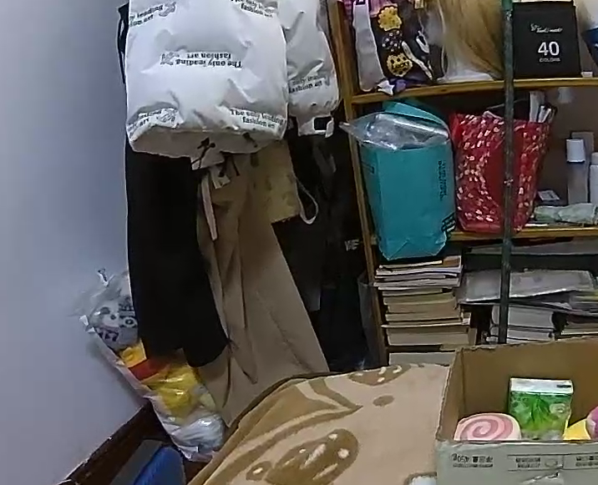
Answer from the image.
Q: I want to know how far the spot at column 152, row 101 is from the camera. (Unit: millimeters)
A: 752 millimeters
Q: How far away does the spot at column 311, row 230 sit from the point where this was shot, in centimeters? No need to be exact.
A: 124 centimeters
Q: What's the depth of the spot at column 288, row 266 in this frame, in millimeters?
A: 1206 millimeters
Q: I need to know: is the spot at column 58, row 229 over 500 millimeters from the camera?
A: yep
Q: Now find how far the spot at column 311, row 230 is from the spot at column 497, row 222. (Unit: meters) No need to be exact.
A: 0.44 meters
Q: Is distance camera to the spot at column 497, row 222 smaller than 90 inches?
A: yep
